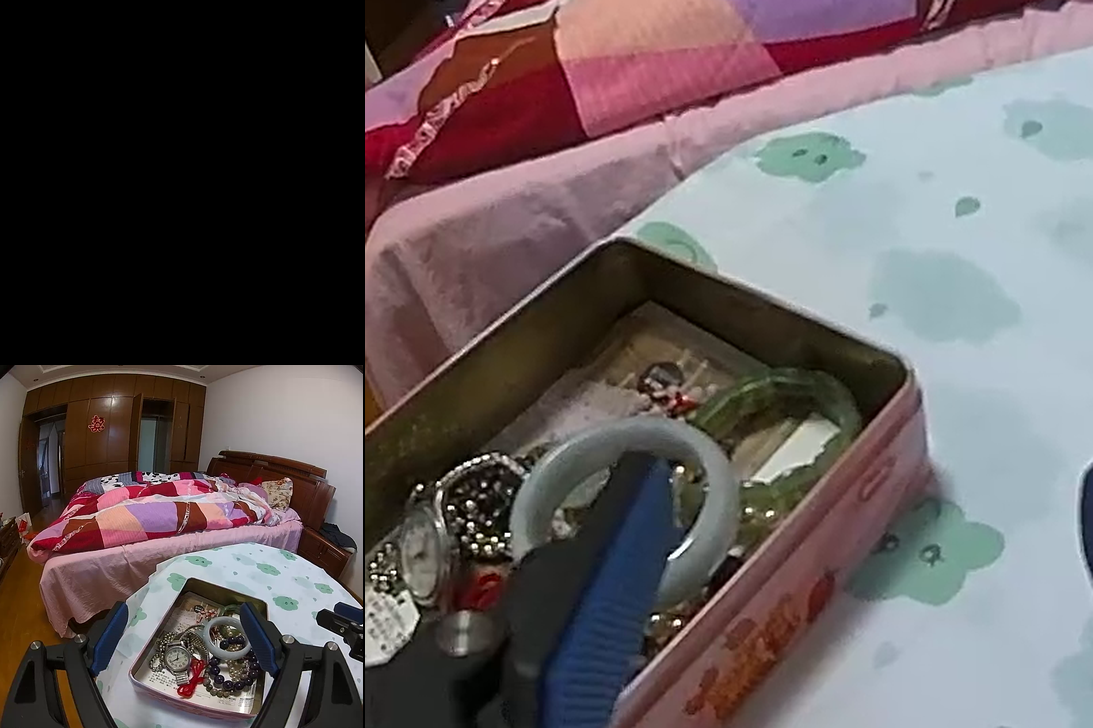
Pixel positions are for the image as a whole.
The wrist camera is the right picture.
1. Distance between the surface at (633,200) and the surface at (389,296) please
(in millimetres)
About 310 millimetres.
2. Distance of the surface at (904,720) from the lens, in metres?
About 0.211 metres.
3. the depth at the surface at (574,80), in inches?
About 32.4 inches.
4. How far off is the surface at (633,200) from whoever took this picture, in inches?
About 32.6 inches.
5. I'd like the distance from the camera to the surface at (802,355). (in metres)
About 0.287 metres.
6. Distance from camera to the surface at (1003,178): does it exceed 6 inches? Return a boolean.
True
